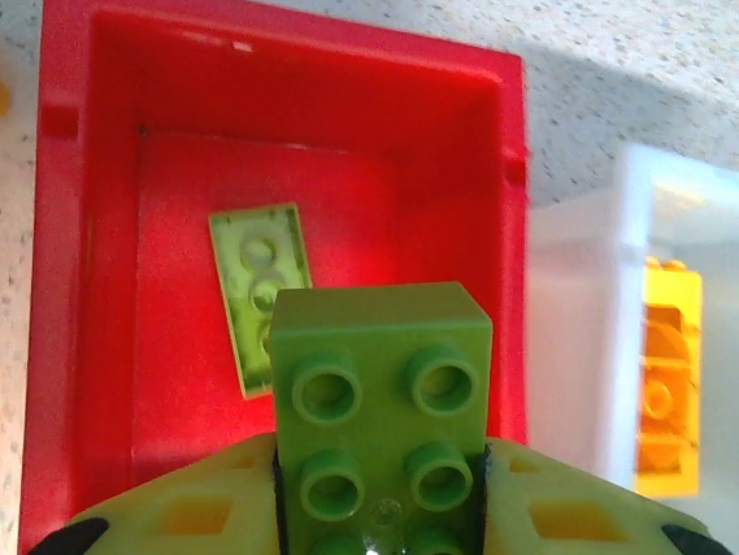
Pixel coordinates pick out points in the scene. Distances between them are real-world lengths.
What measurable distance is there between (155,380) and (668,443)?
0.20 m

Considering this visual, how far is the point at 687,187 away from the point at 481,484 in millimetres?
136

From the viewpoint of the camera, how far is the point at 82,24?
107 millimetres

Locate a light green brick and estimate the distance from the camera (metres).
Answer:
(382, 425), 0.075 metres

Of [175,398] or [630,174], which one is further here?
[175,398]

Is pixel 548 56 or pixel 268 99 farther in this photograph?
pixel 548 56

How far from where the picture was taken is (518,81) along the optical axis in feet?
0.47

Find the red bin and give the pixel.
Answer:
(90, 230)

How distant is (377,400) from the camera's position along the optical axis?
0.07 m

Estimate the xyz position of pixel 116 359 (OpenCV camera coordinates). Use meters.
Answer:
(-0.074, 0.024, 0.147)

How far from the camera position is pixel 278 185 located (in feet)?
0.64

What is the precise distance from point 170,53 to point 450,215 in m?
0.09

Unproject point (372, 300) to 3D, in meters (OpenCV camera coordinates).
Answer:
(0.000, 0.004, 0.080)

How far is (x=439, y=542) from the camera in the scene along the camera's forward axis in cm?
7.9

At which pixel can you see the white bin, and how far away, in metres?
(583, 269), 0.169 metres

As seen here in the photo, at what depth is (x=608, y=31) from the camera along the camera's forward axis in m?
0.26

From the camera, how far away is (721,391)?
227 mm

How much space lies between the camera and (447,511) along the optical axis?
0.08m

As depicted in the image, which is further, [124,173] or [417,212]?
[417,212]

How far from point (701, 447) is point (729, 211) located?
0.391 feet
